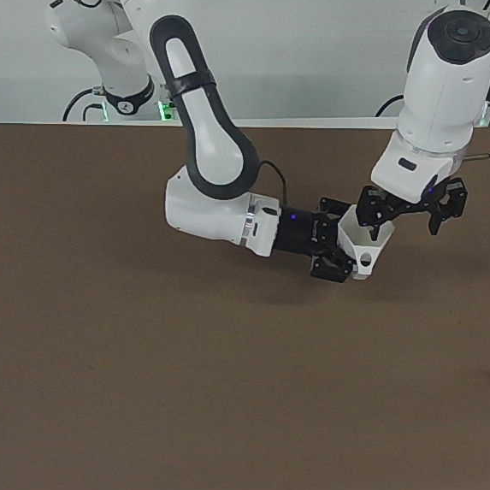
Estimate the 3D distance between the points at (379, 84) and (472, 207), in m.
0.964
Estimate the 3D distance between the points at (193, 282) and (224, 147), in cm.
37.3
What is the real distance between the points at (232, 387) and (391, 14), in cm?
132.1
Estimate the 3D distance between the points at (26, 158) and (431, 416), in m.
0.990
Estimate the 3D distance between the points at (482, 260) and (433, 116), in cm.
55.5
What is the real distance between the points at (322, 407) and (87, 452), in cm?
37.6
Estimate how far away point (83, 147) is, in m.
1.198
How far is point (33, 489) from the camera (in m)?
0.786
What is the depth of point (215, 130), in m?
0.707
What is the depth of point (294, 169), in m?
1.170
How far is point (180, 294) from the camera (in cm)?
98.2
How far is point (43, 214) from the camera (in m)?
1.081
